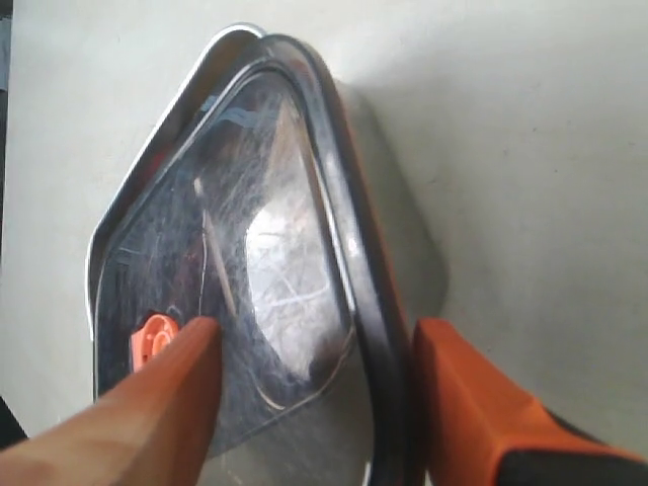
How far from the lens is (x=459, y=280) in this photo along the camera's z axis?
18.8 centimetres

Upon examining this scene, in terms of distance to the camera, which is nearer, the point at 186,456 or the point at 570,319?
the point at 186,456

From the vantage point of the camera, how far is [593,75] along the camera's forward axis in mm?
154

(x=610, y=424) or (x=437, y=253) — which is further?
(x=437, y=253)

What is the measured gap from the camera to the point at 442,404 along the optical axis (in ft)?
0.317

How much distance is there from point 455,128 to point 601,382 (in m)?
0.098

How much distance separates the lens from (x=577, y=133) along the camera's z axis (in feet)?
0.517

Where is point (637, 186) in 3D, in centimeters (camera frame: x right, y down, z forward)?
(9.1, -1.0, 14.5)

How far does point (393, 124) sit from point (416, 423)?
0.441 feet

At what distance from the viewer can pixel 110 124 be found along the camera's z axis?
0.467 m

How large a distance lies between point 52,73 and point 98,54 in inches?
7.04

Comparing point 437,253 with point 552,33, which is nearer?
point 552,33

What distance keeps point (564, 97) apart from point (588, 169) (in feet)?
0.081

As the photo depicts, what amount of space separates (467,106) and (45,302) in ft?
2.042

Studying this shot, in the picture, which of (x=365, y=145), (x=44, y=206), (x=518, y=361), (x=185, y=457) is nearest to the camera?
(x=185, y=457)

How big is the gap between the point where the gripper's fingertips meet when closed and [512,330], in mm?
84

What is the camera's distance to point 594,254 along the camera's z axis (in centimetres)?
15.3

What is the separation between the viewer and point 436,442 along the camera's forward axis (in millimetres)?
101

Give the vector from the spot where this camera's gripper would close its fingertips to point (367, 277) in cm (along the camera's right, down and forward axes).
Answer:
(1.1, -1.8, 0.0)

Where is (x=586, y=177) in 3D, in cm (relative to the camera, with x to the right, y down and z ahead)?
(8.1, -1.3, 15.5)

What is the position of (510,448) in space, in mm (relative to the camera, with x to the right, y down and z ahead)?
(26, 31, 68)

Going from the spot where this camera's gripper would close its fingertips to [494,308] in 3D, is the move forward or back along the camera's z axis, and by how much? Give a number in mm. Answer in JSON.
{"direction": "forward", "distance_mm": 57}

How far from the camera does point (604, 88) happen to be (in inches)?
5.98

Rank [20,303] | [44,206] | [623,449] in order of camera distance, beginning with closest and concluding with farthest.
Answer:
[623,449] < [44,206] < [20,303]

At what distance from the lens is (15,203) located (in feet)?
2.562

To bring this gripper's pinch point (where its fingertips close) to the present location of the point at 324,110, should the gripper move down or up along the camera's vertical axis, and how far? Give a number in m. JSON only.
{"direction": "up", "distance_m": 0.063}

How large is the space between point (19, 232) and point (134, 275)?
0.624 metres
